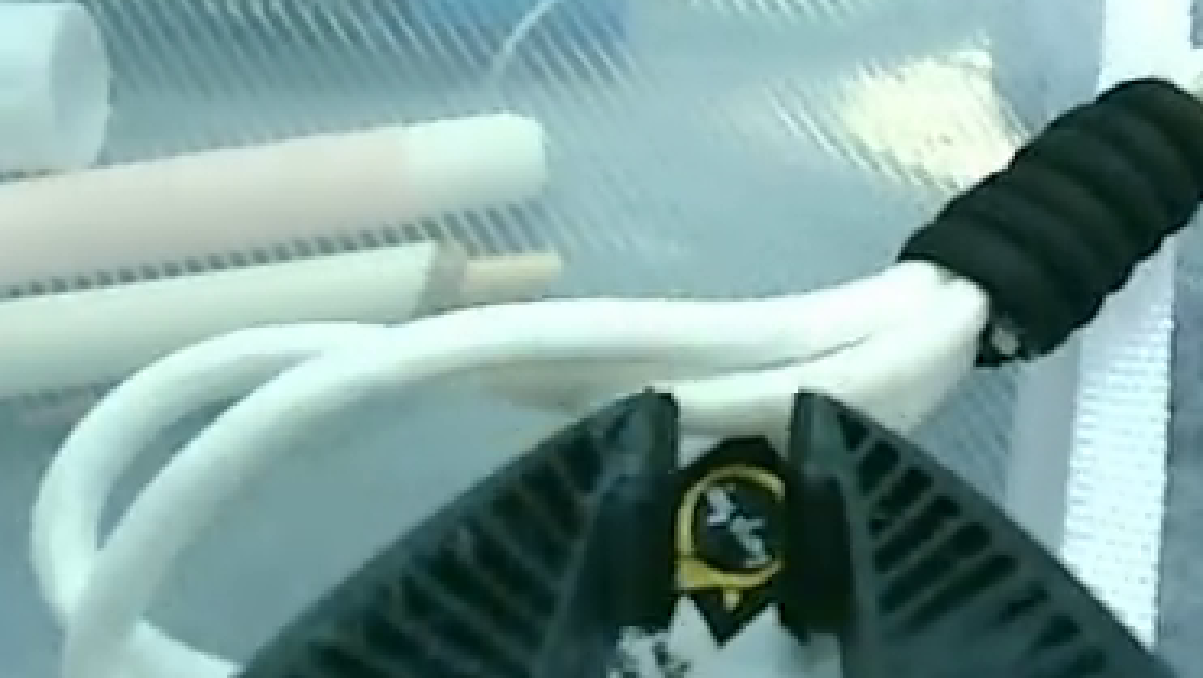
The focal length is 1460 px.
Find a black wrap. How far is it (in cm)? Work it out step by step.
Location: (1071, 209)
Opposite edges: (1023, 147), (1127, 280)
Apparent span = √((1127 − 1023)² + (280 − 147)²) = 169 px
True span ≈ 1.7 cm
Distance = focal length × true span ÷ apparent span = 1460 × 1.7 ÷ 169 = 14.7 cm
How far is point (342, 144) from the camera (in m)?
0.174
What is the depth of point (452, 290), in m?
0.167
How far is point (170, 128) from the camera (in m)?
0.173
